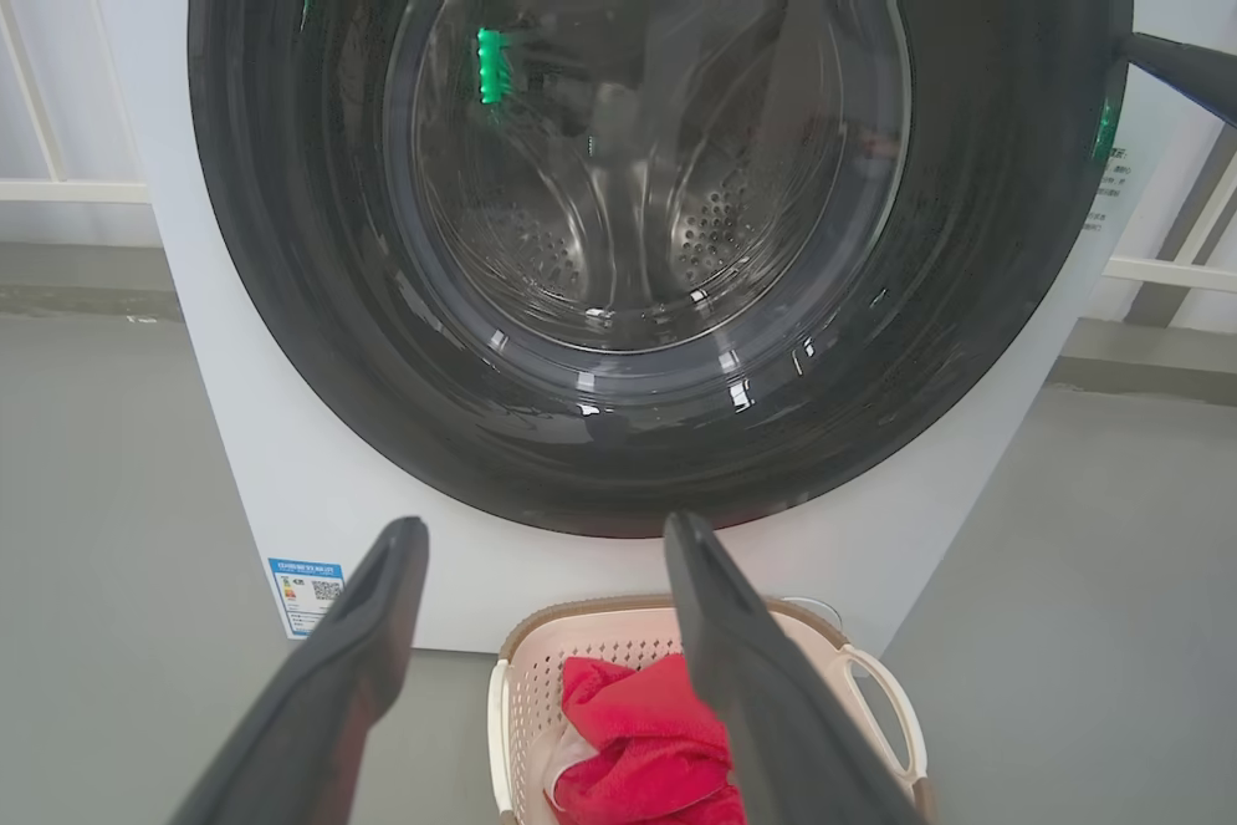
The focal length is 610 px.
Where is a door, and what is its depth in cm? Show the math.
Location: (311, 311)
Endpoints: (236, 269), (1059, 269)
Size in the image = 1059 - 236 = 823 px
True size: about 45.1 cm
Depth = focal length * true size / size in the image = 610 * 45.1 / 823 = 33.4 cm
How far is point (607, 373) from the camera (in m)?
0.43
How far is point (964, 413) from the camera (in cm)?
40.9
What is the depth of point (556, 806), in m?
0.44
